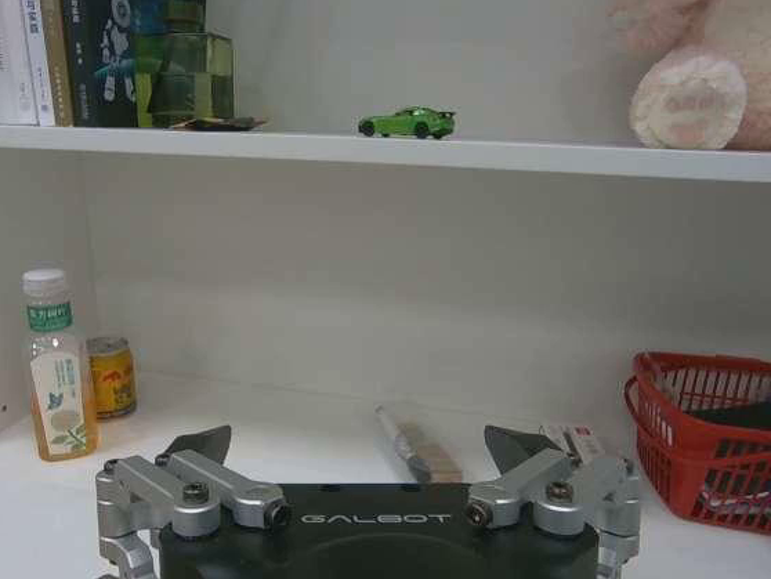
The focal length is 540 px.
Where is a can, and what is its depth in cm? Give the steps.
Pixel: (111, 376)
Endpoints: (108, 337), (117, 416)
Apparent span = √((117 − 108)² + (416 − 337)²) = 80 px
Physical span ≈ 9.7 cm
Distance from the camera = focal length × physical span ÷ apparent span = 540 × 9.7 ÷ 80 = 65.5 cm
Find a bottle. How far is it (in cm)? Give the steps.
Pixel: (58, 365)
Endpoints: (42, 268), (70, 458)
Apparent span = √((70 − 42)² + (458 − 268)²) = 192 px
Physical span ≈ 20.8 cm
Distance from the camera = focal length × physical span ÷ apparent span = 540 × 20.8 ÷ 192 = 58.5 cm
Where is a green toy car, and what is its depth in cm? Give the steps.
Pixel: (406, 122)
Endpoints: (358, 122), (455, 122)
Apparent span = 455 − 358 = 97 px
Physical span ≈ 8.2 cm
Distance from the camera = focal length × physical span ÷ apparent span = 540 × 8.2 ÷ 97 = 45.6 cm
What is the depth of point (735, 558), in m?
0.479
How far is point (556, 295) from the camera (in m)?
0.643
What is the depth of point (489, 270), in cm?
65.1
